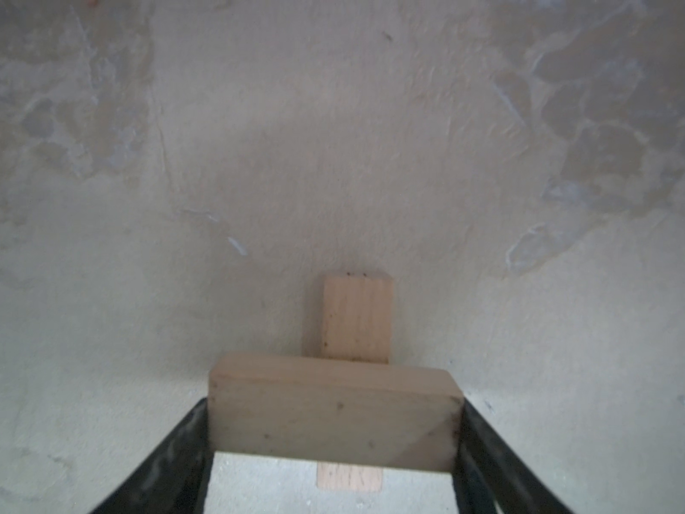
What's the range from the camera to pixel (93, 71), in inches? 4.1 inches
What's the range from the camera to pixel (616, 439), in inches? 4.9 inches
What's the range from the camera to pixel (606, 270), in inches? 4.6 inches
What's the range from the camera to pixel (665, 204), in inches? 4.5 inches
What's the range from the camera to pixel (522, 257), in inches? 4.6 inches
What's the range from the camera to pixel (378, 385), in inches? 3.4 inches
